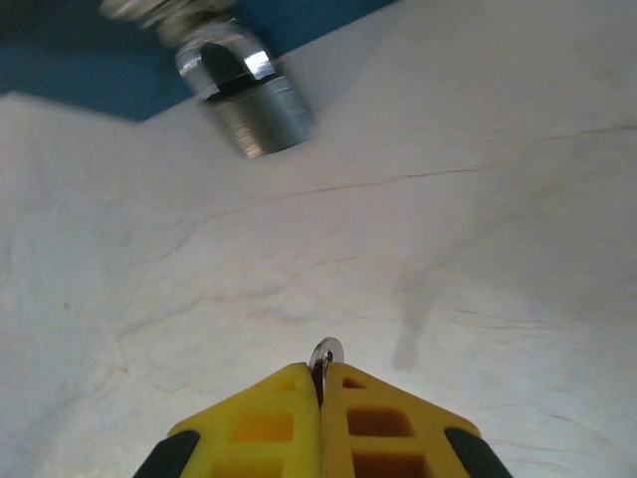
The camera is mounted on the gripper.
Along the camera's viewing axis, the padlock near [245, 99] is 5.1 inches out.
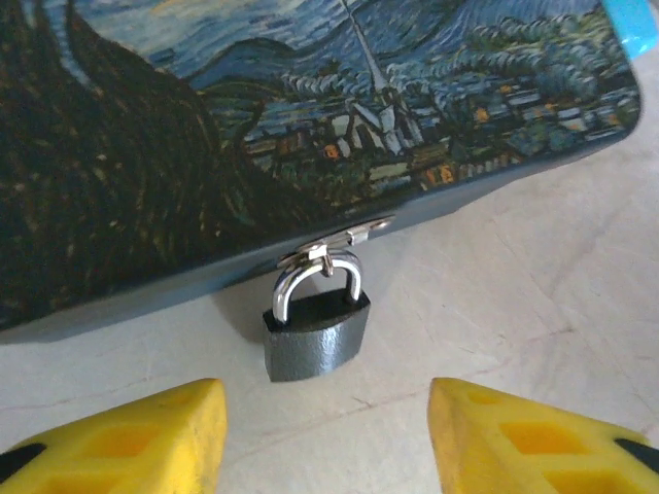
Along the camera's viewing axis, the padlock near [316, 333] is 4.5 inches out.
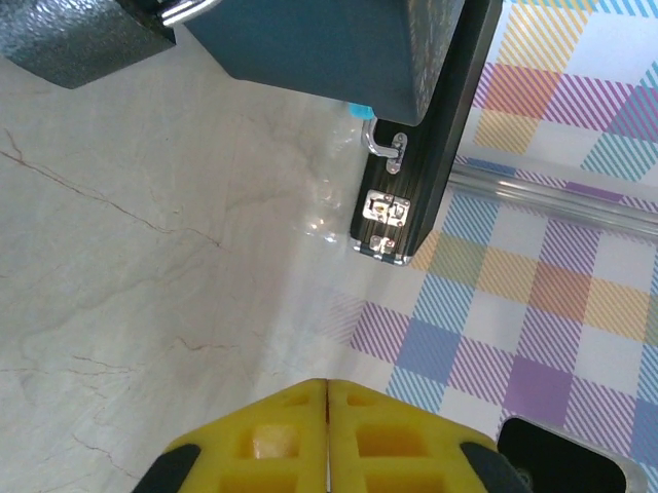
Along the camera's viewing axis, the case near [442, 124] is 13.7 inches out.
